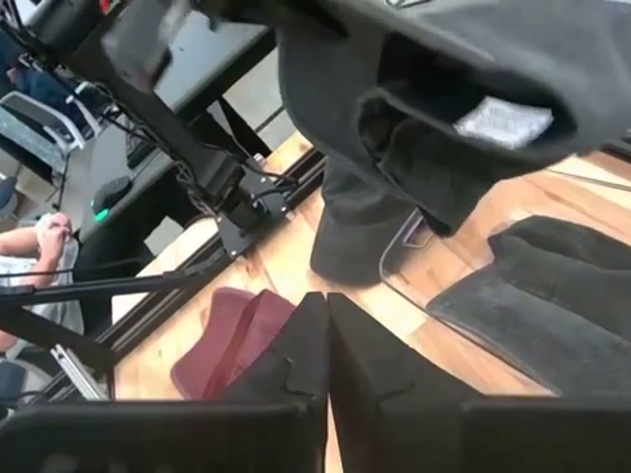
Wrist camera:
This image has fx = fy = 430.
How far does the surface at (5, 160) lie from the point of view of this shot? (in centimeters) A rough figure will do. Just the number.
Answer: 453
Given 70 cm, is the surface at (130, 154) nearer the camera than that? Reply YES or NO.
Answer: NO
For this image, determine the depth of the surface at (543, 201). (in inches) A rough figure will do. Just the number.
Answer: 18
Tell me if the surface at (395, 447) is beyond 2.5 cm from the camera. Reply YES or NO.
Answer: YES
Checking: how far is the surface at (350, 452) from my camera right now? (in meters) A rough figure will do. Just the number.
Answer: 0.08
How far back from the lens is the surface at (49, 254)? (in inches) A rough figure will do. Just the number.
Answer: 54
